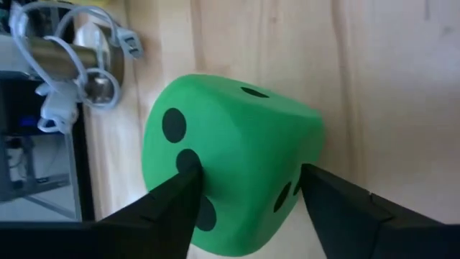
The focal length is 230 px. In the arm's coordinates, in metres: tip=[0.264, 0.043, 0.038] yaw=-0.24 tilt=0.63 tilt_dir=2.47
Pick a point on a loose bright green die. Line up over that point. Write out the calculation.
Loose bright green die: pixel (230, 155)
Going straight down, the gripper lands at: (253, 172)
Error right in the picture ~ 0.004 m
Error up in the picture ~ 0.013 m
Picture right, in the arm's axes = (cos(yaw), sin(yaw)) = (cos(-0.24), sin(-0.24)) = (0.971, -0.238)
Picture up, in the arm's axes = (-sin(yaw), cos(yaw)) = (0.238, 0.971)
Move = error right * picture right + error up * picture up = 0.004 * (0.971, -0.238) + 0.013 * (0.238, 0.971) = (0.007, 0.012) m
New position = tip + move = (0.264, 0.043) + (0.007, 0.012) = (0.271, 0.055) m
Length of the move = sqrt(0.007**2 + 0.012**2) = 0.014 m
Lined up before moving (within 0.02 m)? 0.014 < 0.02, so yes
